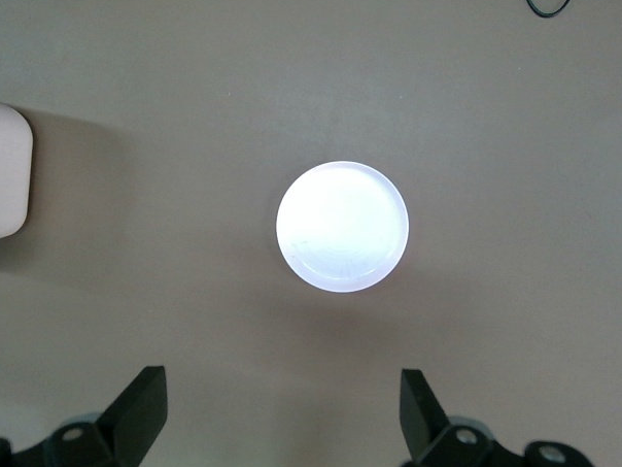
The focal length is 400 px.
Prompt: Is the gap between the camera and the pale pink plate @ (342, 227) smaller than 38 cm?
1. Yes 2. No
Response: 2.

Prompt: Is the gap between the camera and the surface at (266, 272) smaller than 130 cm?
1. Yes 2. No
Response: 1.

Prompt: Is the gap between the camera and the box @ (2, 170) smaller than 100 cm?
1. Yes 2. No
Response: 1.

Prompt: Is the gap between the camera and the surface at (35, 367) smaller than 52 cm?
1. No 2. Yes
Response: 1.

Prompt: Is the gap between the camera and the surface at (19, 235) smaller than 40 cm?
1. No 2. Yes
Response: 1.

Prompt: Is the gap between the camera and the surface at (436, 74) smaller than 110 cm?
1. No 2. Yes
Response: 2.

